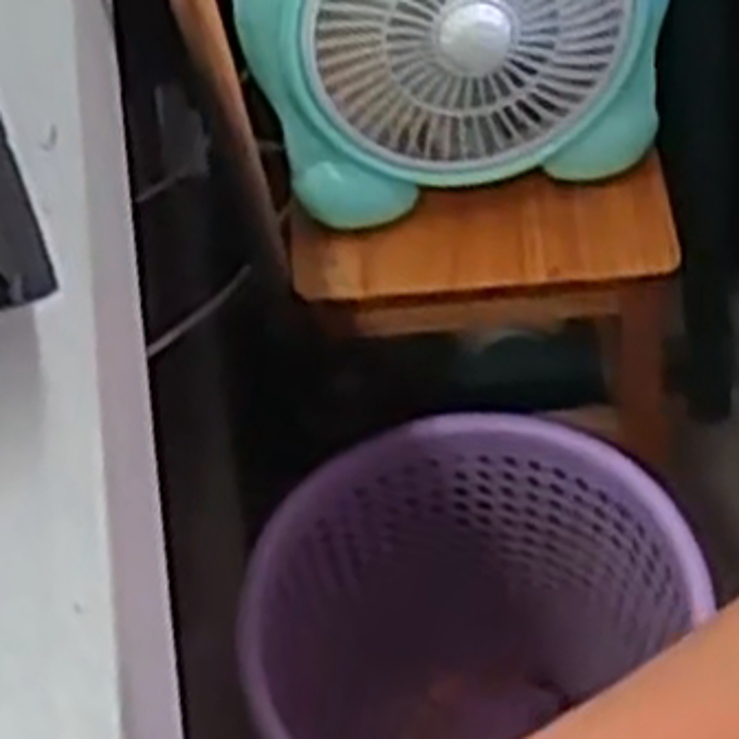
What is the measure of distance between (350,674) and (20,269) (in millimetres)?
675

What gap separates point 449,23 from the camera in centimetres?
87.0

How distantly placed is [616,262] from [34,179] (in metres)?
0.438

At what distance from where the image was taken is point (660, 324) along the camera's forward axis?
1341 millimetres

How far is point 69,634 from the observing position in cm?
47.5

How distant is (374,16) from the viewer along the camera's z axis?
2.828ft

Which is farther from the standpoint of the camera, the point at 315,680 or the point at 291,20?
the point at 315,680

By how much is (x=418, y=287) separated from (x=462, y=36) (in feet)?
0.477

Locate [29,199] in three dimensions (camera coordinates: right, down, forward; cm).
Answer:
(-11.8, -6.0, 58.4)

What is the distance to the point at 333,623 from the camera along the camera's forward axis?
1127mm

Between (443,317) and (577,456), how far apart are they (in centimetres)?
13.6

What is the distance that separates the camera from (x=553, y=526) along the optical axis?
3.562ft

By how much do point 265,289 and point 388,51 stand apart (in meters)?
0.163

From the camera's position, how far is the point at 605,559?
1082 mm

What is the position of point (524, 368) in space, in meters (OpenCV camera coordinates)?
(0.119, -0.001, 1.269)

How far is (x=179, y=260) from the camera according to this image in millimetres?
1143

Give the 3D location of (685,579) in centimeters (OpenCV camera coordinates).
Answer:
(18.7, 12.4, 97.8)

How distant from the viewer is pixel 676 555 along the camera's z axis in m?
0.981

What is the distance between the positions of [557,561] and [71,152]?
0.604m
